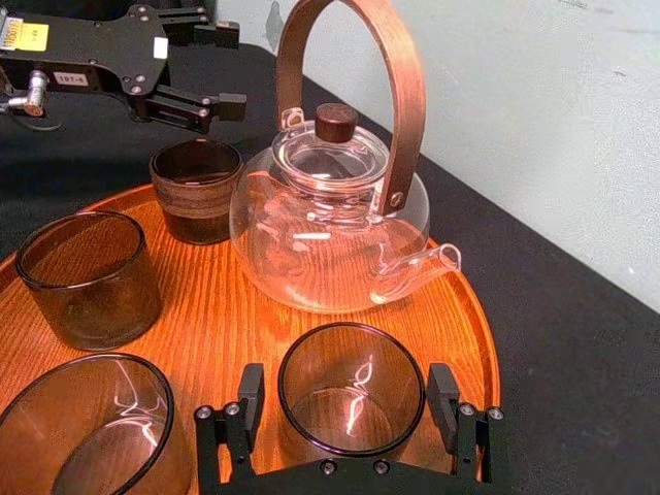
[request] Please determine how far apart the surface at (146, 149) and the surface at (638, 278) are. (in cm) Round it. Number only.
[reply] 48
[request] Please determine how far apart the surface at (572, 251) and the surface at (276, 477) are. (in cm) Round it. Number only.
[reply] 34
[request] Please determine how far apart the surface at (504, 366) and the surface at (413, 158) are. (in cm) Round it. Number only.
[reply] 15
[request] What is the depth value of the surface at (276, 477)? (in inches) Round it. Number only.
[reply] 5
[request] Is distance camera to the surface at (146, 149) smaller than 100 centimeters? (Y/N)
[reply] Y
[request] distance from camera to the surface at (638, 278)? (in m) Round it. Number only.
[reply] 0.32
